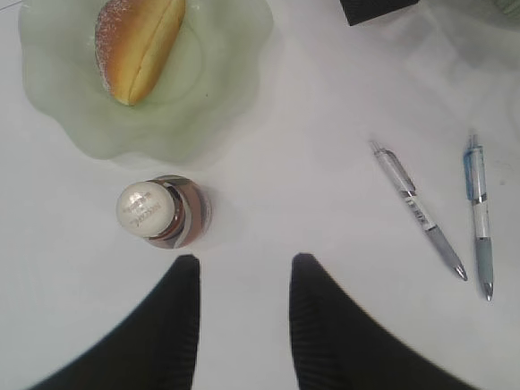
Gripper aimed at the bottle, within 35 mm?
No.
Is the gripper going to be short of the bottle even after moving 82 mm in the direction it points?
Yes.
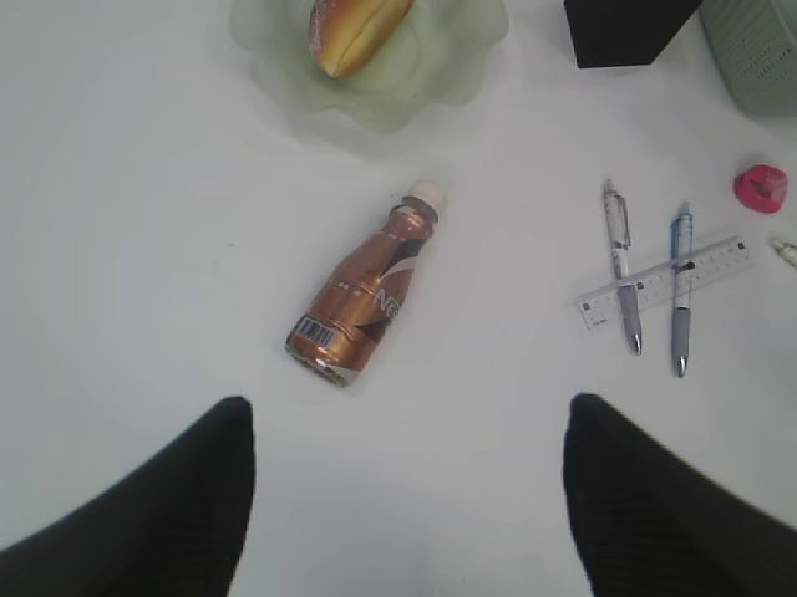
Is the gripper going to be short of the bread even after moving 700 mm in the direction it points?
No.
